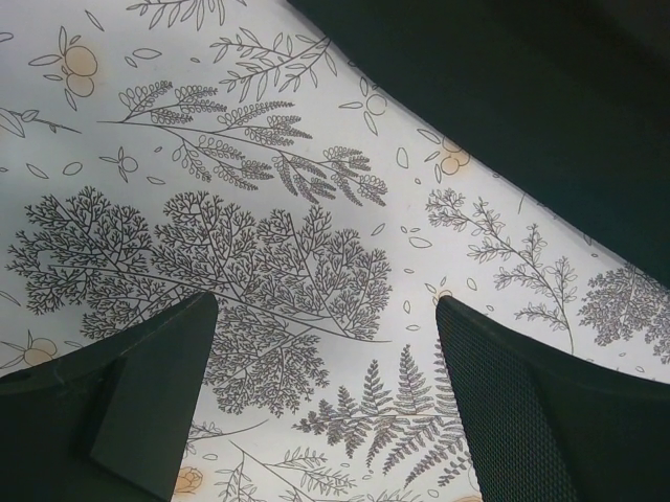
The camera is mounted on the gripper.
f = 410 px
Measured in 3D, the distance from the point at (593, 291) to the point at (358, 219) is 13.3 cm.
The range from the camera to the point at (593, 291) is 21.0 cm.
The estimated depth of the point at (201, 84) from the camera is 14.8 cm.
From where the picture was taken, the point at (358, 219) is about 17.5 cm away.
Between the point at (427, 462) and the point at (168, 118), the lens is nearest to the point at (168, 118).
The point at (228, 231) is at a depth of 16.7 cm.
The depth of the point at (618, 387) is 6.8 cm.
